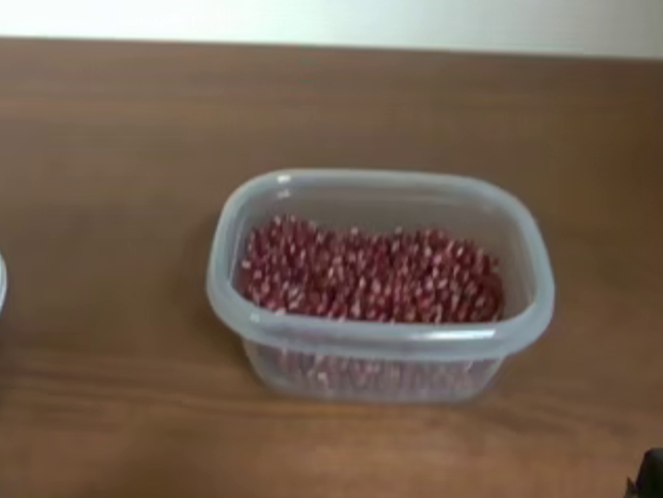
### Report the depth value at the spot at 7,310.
389 millimeters

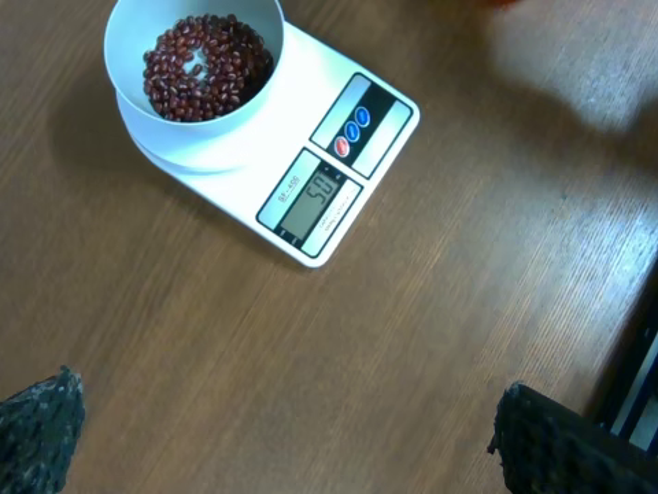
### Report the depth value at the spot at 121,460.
322 millimeters

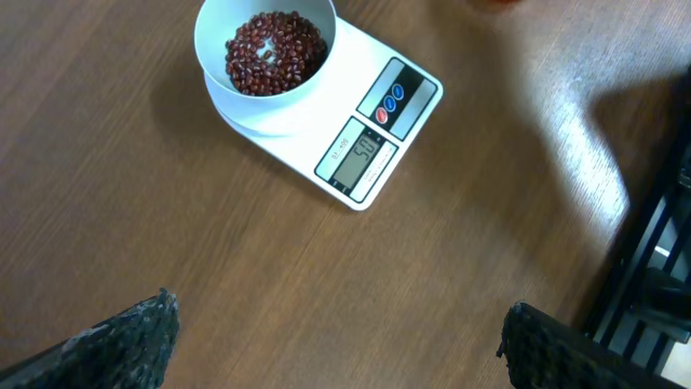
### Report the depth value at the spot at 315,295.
337 millimeters

